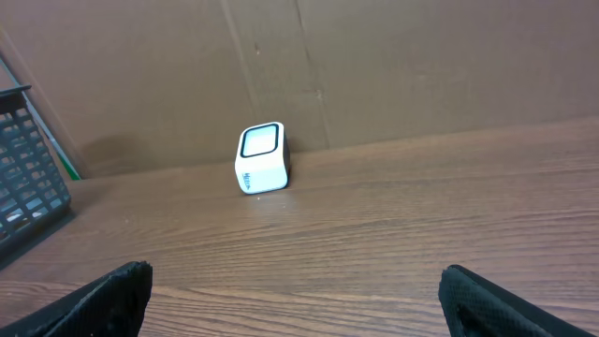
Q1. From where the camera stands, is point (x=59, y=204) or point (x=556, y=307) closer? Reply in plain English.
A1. Out of point (x=59, y=204) and point (x=556, y=307), closest to the camera is point (x=556, y=307).

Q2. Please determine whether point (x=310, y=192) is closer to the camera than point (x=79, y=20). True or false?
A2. True

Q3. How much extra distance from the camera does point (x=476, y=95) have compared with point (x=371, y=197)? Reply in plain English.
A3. The front-to-back separation from point (x=371, y=197) back to point (x=476, y=95) is 8 cm.

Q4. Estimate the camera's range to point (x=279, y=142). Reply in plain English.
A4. Looking through the camera, point (x=279, y=142) is about 54 cm away.

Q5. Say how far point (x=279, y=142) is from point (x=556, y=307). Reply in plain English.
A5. The actual distance between point (x=279, y=142) and point (x=556, y=307) is close to 42 cm.

